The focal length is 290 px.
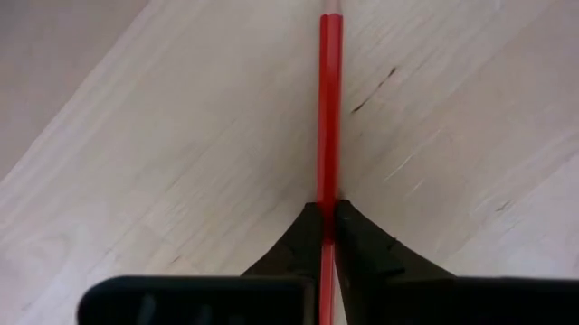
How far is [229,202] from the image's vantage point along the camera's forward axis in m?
0.095

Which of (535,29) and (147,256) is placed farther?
(147,256)

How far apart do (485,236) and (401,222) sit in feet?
0.095

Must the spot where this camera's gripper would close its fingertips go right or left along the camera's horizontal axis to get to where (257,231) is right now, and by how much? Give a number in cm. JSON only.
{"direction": "left", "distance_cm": 2.2}

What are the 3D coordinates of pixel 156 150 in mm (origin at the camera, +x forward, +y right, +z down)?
(91, -42, -5)

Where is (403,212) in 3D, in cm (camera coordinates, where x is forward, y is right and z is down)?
(9.5, 3.6, 1.5)

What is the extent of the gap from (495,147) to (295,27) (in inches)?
2.76

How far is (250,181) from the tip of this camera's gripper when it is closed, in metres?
0.032

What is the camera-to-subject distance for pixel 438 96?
85 mm

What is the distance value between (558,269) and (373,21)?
4.08 inches

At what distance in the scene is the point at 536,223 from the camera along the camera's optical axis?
95 millimetres

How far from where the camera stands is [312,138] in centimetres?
8.9

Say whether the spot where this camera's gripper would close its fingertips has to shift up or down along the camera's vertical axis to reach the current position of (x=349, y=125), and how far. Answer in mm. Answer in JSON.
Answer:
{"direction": "up", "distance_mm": 31}

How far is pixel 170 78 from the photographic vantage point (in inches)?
3.37

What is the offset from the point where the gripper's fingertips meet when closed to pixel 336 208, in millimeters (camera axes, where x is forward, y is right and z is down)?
(-17, 4, -5)

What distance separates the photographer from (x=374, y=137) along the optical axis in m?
0.089

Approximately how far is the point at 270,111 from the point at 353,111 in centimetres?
2.5

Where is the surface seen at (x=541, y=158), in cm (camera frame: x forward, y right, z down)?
(9.0, 7.7, -0.2)

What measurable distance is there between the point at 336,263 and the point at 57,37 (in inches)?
4.06

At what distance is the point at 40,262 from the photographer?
0.334 ft

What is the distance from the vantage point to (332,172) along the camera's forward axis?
9.1 centimetres

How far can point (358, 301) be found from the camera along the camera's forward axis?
0.064 metres

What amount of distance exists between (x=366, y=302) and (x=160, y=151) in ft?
0.237
